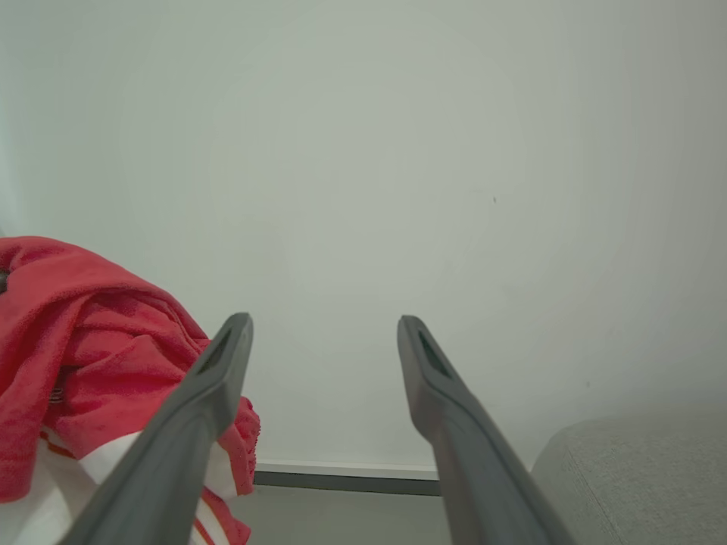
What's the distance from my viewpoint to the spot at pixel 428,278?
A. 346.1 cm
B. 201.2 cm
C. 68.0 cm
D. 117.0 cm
C
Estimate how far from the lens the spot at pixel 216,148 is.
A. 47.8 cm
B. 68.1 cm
B
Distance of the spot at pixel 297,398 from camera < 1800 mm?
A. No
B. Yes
B
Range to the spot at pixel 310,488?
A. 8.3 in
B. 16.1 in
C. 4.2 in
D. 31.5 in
D
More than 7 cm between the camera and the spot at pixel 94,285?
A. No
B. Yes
B
